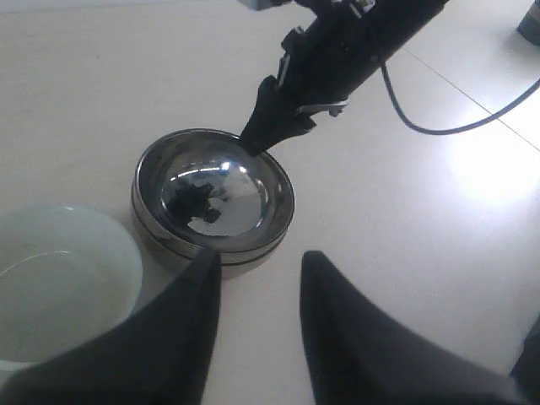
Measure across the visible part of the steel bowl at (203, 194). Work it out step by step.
Real span ≈ 13.5 cm
Edges: (133, 187), (292, 217)
Span in the image = √((292 - 133)² + (217 - 187)²) = 162 px
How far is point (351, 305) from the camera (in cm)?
8.6
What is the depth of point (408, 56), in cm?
85.2
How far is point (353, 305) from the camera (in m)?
0.086
